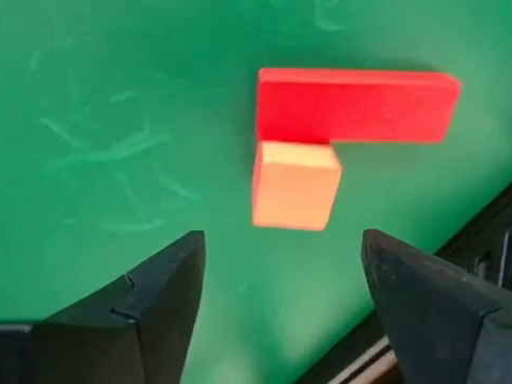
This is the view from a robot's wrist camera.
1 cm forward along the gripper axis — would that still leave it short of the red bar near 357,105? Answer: Yep
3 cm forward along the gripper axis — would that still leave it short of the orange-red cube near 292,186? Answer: Nope
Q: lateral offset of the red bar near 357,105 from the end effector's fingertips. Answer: Looks like 23 mm to the right.
